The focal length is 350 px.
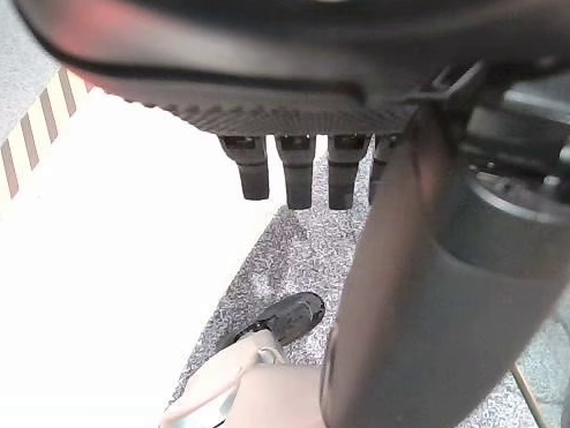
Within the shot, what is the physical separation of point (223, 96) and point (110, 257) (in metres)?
0.669

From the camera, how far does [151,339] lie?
2.052ft

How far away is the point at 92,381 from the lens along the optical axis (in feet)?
2.013

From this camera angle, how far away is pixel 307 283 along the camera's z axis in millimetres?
638

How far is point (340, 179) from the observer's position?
167mm

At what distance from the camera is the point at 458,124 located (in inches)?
2.28

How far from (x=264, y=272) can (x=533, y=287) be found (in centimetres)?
59.9

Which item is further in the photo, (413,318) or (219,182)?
(219,182)

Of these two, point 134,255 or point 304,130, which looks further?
point 134,255

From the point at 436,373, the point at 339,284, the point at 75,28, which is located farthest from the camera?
the point at 339,284

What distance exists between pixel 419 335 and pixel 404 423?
34 millimetres

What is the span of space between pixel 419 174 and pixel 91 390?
708mm

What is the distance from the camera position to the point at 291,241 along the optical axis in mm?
656

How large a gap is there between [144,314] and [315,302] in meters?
0.294

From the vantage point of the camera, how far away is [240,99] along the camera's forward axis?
70 mm

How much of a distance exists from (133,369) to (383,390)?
636 mm

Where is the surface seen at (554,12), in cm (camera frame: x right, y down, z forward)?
(3.7, -2.8, 4.4)

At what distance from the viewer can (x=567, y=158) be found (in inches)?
2.25

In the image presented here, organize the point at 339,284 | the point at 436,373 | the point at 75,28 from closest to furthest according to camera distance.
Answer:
the point at 75,28
the point at 436,373
the point at 339,284

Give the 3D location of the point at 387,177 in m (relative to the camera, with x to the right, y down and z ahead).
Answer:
(0.023, -0.008, 0.077)

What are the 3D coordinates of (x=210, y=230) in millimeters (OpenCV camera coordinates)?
(-135, 30, 665)

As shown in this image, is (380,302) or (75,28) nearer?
(75,28)

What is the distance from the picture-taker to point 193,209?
0.676 meters
